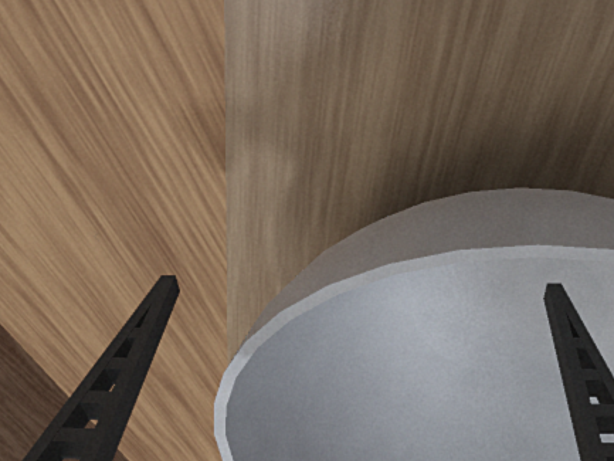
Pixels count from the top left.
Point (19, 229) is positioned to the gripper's left.
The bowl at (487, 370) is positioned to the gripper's right.
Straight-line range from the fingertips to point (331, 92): 2 in.
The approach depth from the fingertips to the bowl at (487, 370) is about 1 in.
